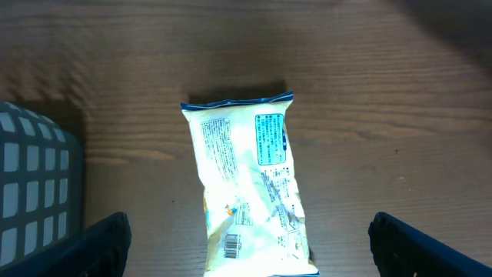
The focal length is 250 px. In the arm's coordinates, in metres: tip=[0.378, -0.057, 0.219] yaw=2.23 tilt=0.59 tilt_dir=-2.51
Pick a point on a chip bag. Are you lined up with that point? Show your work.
Chip bag: pixel (255, 218)
Spot straight below the gripper: (244, 191)
Gap right in the picture ≈ 0.012 m
Gap up in the picture ≈ -0.028 m
Picture right, in the arm's axes = (cos(yaw), sin(yaw)) = (cos(2.23), sin(2.23)) = (-0.612, 0.790)
Picture up, in the arm's axes = (-sin(yaw), cos(yaw)) = (-0.790, -0.612)
Move = gap right × picture right + gap up × picture up = 0.012 × (-0.612, 0.790) + (-0.028) × (-0.790, -0.612) = (0.015, 0.027) m
New position = tip + move = (0.378, -0.057) + (0.015, 0.027) = (0.393, -0.030) m
Distance to move = √(0.015² + 0.027²) = 0.031 m
Lined up (within 0.02 m)? 0.031 ≥ 0.02, so no
